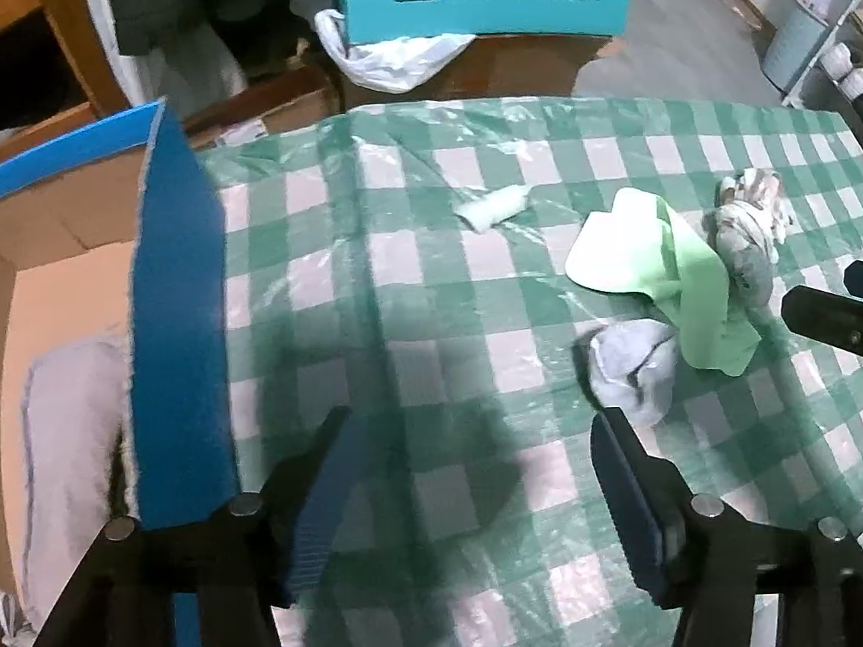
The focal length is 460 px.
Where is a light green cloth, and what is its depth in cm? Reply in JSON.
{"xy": [683, 277], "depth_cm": 29.1}
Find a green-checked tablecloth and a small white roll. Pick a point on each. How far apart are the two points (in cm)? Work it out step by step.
Green-checked tablecloth: at (447, 270), depth ≈ 27.1 cm
Small white roll: at (496, 206), depth ≈ 28.3 cm
Gap in the image plane ≈ 5.0 cm
Depth gap = 28.3 - 27.1 = 1.2 cm
Total distance = √(gap in the image plane² + depth gap²) = √(5.0² + 1.2²) = 5.1 cm
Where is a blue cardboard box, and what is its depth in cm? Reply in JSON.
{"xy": [178, 315], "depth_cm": 18.0}
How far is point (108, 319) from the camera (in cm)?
23.7
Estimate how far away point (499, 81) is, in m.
0.55
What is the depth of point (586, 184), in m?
0.32
